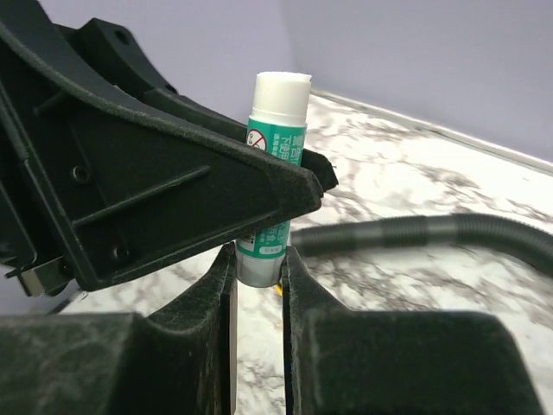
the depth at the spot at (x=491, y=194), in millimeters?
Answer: The camera is 520 mm from the spot at (x=491, y=194).
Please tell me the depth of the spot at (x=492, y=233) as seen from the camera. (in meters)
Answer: Roughly 0.446 m.
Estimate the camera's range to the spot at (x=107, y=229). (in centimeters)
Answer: The depth is 11.8 cm.
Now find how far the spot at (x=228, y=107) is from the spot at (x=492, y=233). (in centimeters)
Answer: roughly 54.4 cm
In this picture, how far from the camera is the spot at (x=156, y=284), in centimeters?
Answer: Somewhere near 58.6 cm.
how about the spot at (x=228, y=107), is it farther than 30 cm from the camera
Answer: Yep.
